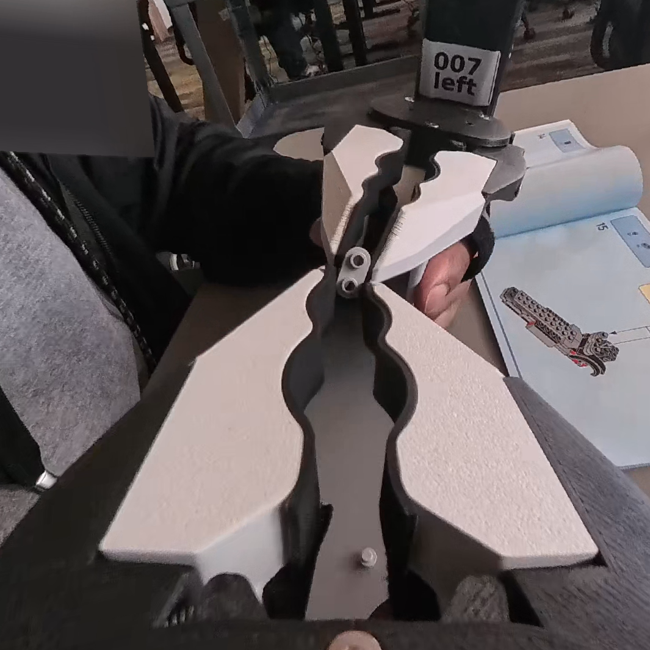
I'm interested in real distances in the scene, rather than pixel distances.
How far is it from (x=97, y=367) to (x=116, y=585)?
10.52 inches

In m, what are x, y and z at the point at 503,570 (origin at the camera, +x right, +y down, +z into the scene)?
(0.023, 0.032, 0.062)

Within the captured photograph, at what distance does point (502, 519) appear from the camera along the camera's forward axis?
68 millimetres

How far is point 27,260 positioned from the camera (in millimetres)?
276

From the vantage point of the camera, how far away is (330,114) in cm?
219.4

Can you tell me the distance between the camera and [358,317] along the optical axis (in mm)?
351

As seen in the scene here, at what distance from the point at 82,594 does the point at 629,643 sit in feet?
0.21

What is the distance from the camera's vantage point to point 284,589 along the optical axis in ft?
0.75

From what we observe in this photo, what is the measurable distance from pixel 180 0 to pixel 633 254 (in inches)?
74.68

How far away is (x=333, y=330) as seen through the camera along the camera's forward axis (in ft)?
1.14

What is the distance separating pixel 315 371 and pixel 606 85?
555 mm

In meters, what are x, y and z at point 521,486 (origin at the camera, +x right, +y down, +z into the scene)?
(0.030, 0.024, 0.072)

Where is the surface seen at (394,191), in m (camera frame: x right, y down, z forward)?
(0.033, -0.061, 0.225)

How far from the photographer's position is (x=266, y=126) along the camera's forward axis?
89.89 inches

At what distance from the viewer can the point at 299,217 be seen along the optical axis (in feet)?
1.22

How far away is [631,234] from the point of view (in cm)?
32.8
